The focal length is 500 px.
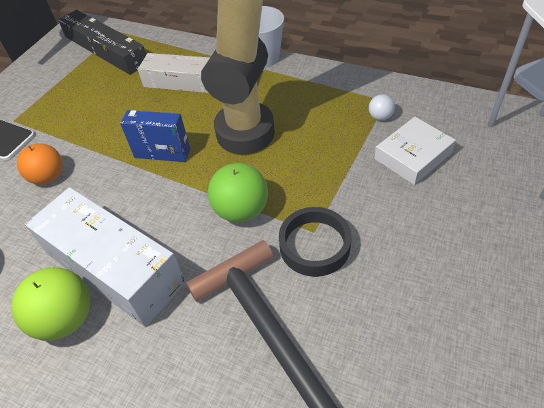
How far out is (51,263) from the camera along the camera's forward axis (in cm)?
66.2

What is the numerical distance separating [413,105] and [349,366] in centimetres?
44.9

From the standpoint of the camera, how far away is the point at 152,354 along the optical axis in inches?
22.54

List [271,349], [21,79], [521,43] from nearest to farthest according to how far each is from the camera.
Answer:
[271,349]
[521,43]
[21,79]

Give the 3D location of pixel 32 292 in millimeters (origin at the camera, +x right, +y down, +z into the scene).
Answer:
(-263, 97, 546)

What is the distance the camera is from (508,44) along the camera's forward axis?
2.309m

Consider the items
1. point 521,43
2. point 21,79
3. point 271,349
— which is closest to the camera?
point 271,349

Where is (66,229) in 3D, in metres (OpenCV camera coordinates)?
(-0.251, 0.031, 0.606)

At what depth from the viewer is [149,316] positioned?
0.590 m

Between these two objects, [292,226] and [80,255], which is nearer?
[80,255]

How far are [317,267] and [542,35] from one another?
2.285 meters

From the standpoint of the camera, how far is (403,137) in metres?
0.723

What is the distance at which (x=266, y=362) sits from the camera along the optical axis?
557 mm

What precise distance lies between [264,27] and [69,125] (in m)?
0.383

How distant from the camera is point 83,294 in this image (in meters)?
0.573

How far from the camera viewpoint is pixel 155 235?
678 mm

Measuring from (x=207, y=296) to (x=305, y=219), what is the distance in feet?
0.539

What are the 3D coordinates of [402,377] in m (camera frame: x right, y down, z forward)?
(0.141, 0.187, 0.536)

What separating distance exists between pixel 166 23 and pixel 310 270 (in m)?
2.352

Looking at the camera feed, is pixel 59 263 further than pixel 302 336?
Yes

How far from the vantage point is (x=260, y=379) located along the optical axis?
0.546 m

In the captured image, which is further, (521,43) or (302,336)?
(521,43)

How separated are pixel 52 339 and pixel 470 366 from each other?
466 mm
